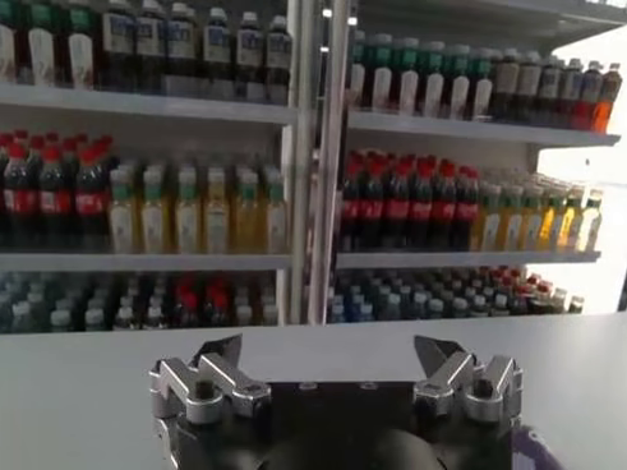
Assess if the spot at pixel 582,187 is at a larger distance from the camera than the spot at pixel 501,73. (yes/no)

yes

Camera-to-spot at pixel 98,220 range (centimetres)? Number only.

94.3

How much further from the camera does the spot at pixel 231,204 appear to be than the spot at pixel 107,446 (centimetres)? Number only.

71.9

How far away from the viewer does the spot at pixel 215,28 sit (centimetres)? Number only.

93.3

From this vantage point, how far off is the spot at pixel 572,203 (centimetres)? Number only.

125.7

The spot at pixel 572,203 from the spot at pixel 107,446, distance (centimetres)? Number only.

134.3

